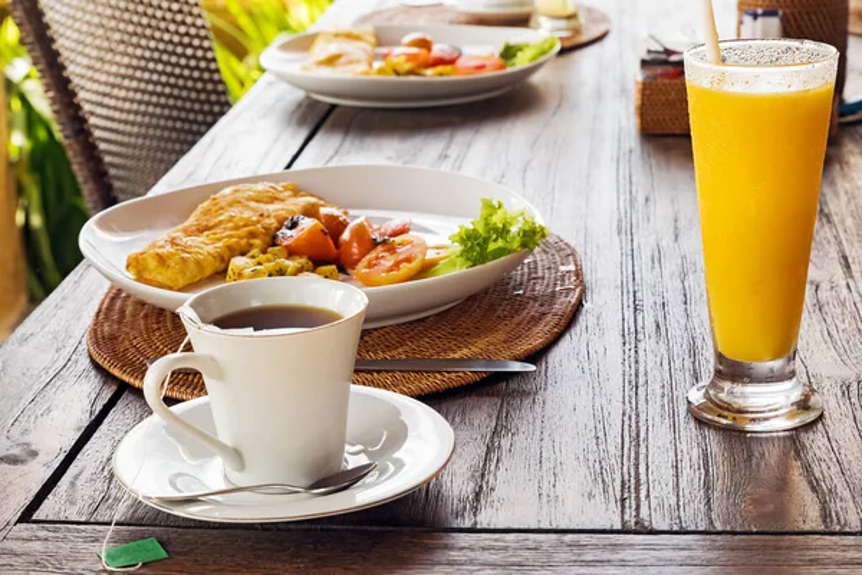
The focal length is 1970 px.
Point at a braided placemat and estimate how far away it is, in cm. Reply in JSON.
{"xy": [437, 335], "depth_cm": 106.9}
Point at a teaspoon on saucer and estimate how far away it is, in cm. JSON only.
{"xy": [283, 488], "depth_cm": 88.4}
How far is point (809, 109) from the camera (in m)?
0.908
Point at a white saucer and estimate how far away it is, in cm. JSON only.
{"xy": [369, 440], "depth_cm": 92.8}
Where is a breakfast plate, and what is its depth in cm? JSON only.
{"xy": [334, 187], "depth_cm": 127.8}
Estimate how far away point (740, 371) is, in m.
0.958
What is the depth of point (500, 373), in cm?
102.1
